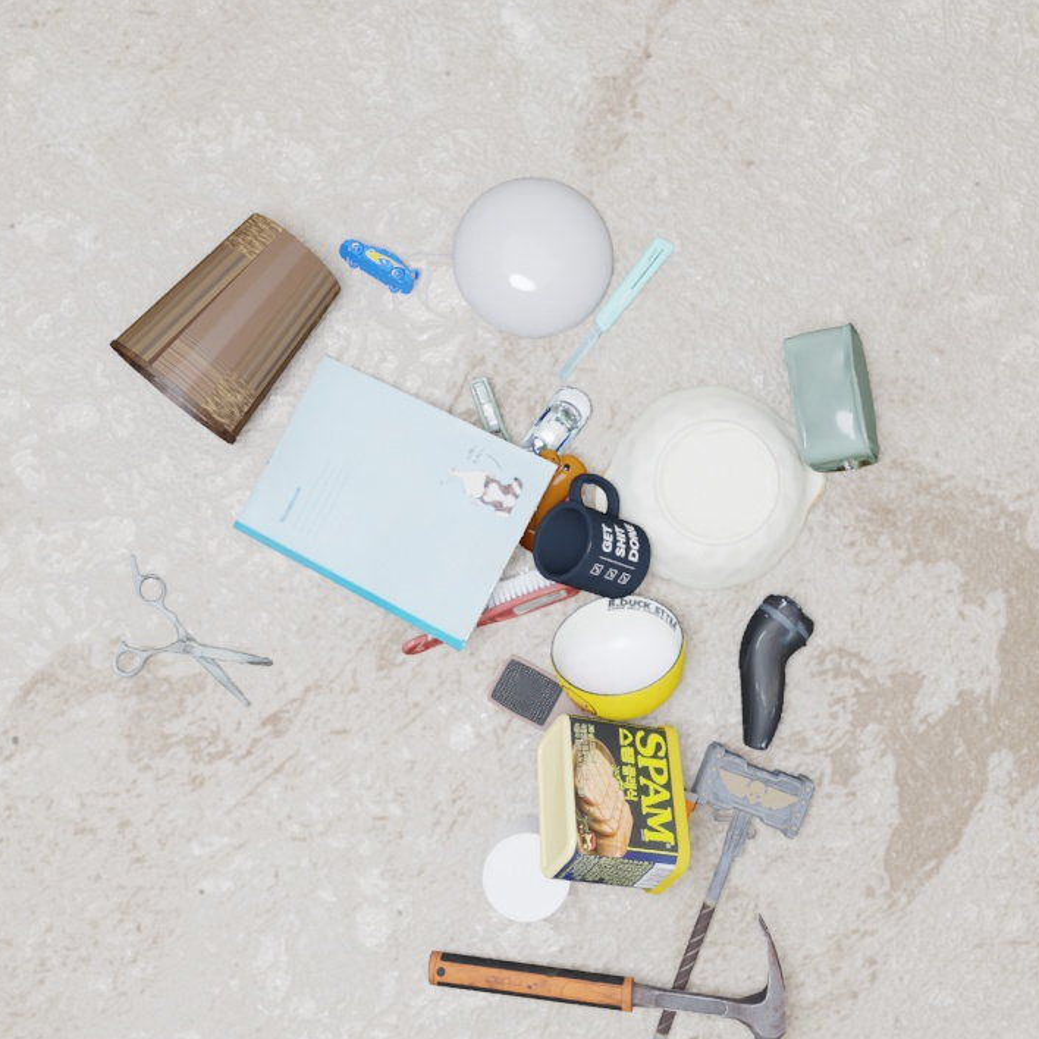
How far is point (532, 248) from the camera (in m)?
1.204
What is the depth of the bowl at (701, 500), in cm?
121.4
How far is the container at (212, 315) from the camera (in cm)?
117.6
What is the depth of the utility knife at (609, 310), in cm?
124.4
